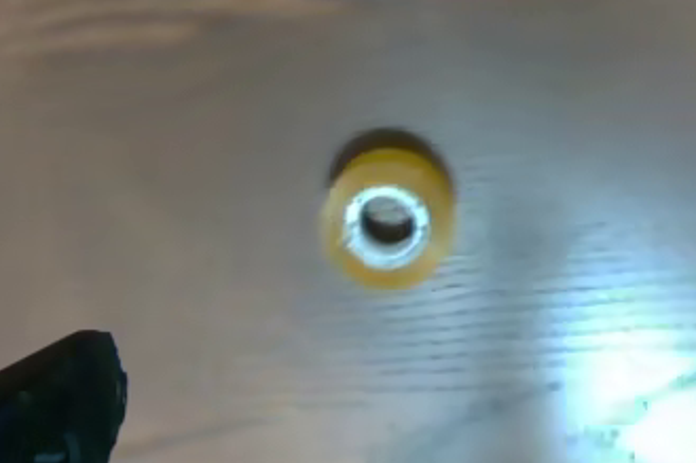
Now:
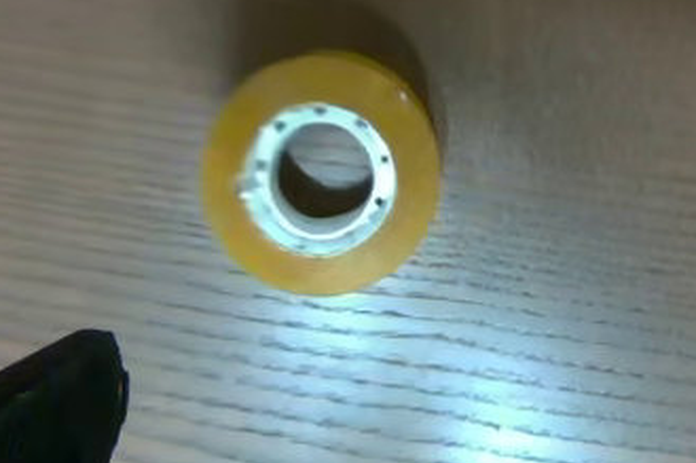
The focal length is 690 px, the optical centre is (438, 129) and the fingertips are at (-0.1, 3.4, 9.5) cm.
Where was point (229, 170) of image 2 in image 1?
[337, 232]
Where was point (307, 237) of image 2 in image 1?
[389, 258]
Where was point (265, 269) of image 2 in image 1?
[370, 280]
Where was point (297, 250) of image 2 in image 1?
[385, 267]
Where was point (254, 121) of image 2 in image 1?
[343, 204]
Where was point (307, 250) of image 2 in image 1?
[391, 265]
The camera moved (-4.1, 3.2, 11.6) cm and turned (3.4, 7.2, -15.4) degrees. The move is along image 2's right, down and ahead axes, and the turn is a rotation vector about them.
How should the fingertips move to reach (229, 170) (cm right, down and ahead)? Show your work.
Match in image 1: (337, 232)
Lens distortion: small
Corrected for the turn = (337, 232) rotated by (-3.4, -7.2, 15.4) degrees = (215, 234)
Shift in y = 234 − 170 = 64 px
Pixels from centre = 234 − 129 = 105 px
Depth = (focal length × move down − pixels from centre × move ahead) ÷ shift = (690 × 3.2 − 105 × 11.6) ÷ 64 = (2208 − 1218) ÷ 64 = 990 ÷ 64 = 15.5 cm
Right of the camera = (x − centre x) × depth ÷ focal length = (229 − 438) × 15.5 ÷ 690 = -4.7 cm
Down from the camera = (y − centre y) × depth ÷ focal length = (170 − 129) × 15.5 ÷ 690 = 0.9 cm
Offset = (right, down, depth) − fingertips = (-4.7, 0.9, 15.5) − (-0.1, 3.4, 9.5) = (-4.6, -2.5, 6.0) cm
Would closing now pinch that exact spot? no
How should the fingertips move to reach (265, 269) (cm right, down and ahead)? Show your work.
Match in image 1: (370, 280)
Lens distortion: small, but there's too little parallax to triangulate reliably
Depth ≈ 15.6 cm
Right of the camera = (x − centre x) × depth ÷ focal length = (265 − 438) × 15.6 ÷ 690 = -3.9 cm
Down from the camera = (y − centre y) × depth ÷ focal length = (269 − 129) × 15.6 ÷ 690 = 3.2 cm
Offset = (right, down, depth) − fingertips = (-3.9, 3.2, 15.6) − (-0.1, 3.4, 9.5) = (-3.8, -0.2, 6.1) cm
Would closing now pinch that exact spot? no
